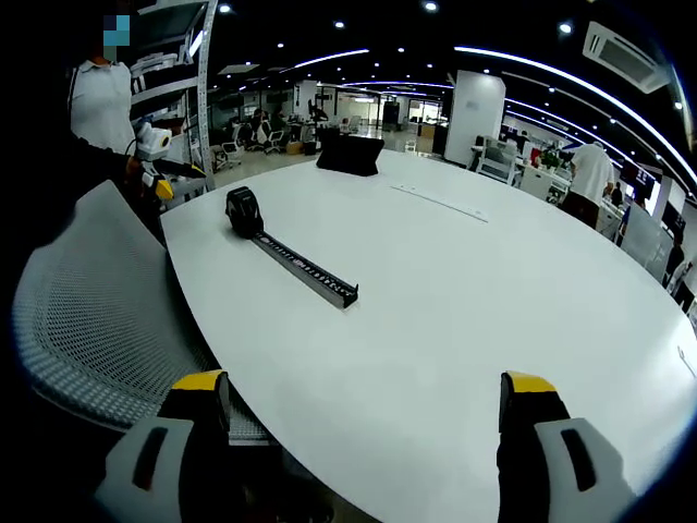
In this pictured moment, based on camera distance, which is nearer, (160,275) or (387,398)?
(387,398)

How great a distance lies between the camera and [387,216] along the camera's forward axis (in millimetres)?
485

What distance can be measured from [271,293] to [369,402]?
0.184m

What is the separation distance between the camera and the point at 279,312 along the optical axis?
0.265 meters

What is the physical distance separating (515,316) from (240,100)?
660.8 centimetres

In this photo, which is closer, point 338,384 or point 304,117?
point 338,384

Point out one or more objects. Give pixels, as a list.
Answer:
- chair (86, 317)

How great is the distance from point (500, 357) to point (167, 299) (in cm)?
47.6

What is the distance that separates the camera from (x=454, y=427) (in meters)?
0.161

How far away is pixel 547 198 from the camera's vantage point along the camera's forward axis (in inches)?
94.03

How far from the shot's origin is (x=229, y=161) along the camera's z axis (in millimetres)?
3466

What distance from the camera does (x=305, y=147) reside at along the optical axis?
407.3cm

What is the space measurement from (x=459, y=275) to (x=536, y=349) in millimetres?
169

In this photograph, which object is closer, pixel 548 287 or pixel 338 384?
pixel 338 384

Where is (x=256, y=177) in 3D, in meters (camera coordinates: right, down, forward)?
(-0.360, -0.322, 0.727)

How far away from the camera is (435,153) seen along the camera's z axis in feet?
15.544

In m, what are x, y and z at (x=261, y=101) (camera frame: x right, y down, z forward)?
(-2.487, -4.319, 4.519)

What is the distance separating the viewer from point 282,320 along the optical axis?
25.6 cm
